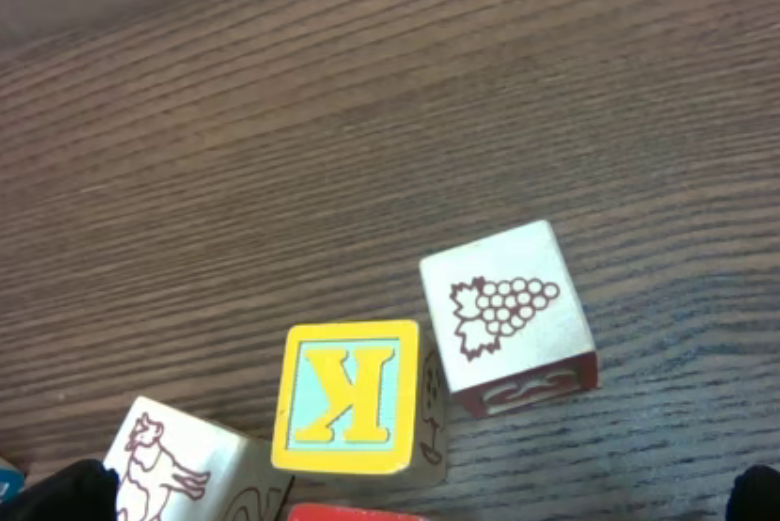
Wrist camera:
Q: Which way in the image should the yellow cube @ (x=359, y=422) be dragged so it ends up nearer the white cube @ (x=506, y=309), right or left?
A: right
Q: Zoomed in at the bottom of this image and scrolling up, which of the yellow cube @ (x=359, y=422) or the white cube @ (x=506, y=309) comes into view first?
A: the yellow cube
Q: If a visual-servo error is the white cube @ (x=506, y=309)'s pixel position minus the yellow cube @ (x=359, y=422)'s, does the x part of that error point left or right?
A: right
